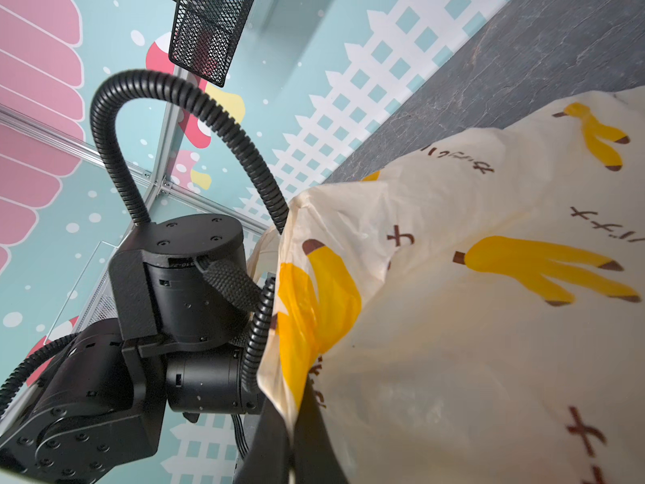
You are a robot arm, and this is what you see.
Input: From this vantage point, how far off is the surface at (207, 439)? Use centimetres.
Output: 67.9
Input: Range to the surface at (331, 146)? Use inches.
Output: 27.8
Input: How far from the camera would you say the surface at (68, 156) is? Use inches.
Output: 27.1
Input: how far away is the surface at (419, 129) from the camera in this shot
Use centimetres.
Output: 50.2
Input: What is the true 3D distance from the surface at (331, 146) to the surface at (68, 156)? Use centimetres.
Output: 74.3
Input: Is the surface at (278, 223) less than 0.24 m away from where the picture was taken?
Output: yes
